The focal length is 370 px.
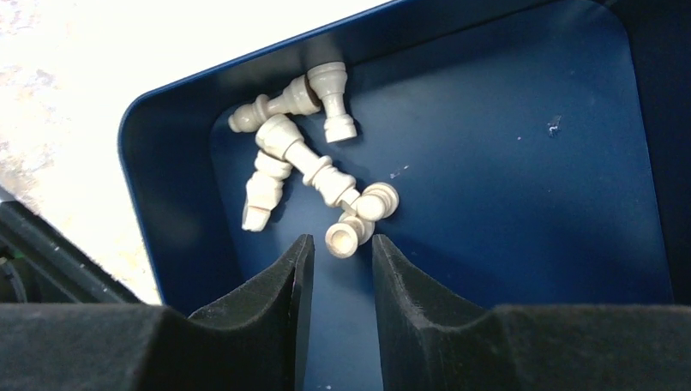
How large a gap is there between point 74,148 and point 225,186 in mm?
104

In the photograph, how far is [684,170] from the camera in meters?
0.120

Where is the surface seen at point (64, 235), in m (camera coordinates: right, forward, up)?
(-0.171, 0.224, -0.024)

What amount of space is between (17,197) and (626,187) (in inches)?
12.78

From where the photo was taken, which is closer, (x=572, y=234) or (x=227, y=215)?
(x=572, y=234)

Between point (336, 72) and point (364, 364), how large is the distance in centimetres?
13.7

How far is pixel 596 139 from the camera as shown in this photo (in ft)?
0.465

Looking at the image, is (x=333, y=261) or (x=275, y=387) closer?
(x=275, y=387)

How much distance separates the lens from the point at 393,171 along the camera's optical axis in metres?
0.164

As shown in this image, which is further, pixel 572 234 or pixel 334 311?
pixel 334 311

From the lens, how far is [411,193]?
0.163m

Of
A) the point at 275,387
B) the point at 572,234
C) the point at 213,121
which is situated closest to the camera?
the point at 275,387

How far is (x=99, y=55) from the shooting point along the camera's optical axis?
0.200 m

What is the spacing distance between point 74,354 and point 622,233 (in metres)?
0.173

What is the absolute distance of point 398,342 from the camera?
74mm

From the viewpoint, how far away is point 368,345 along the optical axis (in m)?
0.179

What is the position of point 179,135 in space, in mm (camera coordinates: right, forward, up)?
(-70, 158, 25)

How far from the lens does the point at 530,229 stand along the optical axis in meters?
0.152

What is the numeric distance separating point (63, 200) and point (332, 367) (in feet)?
0.609

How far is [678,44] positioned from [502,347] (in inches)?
5.01

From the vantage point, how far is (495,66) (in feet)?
0.485

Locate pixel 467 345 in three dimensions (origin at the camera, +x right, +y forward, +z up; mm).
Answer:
(14, 42, -17)

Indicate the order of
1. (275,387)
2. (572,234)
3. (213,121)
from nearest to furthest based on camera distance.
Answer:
(275,387)
(572,234)
(213,121)
